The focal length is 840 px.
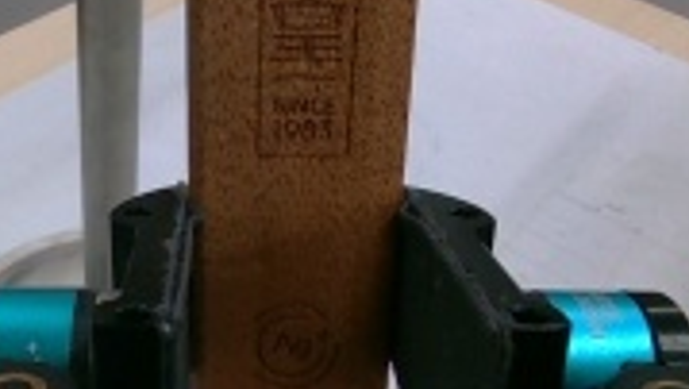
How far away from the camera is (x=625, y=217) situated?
471mm

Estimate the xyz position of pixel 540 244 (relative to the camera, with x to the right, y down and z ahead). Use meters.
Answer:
(0.096, 0.026, 0.441)

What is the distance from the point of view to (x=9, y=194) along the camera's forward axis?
15.48 inches

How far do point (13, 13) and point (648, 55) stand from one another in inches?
55.95

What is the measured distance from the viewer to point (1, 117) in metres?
0.435

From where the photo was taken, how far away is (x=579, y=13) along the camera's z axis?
66.7 centimetres

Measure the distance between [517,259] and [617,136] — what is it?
143mm

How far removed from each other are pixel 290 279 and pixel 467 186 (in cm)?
37.5

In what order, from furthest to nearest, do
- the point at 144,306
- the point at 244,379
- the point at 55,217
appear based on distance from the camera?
the point at 55,217, the point at 244,379, the point at 144,306

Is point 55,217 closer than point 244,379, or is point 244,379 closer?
point 244,379

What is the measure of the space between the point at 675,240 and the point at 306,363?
1.328ft

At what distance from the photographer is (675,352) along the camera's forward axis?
0.081m

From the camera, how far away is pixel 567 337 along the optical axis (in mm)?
74

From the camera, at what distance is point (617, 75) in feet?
1.922

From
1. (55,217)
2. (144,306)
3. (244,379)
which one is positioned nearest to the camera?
(144,306)

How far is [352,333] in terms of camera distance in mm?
100

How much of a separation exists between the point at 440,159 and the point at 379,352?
383 mm

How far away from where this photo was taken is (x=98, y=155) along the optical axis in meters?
0.255

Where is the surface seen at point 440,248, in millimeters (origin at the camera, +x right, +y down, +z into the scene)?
(9, 6, 89)

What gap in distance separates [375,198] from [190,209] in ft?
0.070

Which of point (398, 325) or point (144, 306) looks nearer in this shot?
point (144, 306)

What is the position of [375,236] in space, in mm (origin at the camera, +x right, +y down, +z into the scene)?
(3, 5, 99)
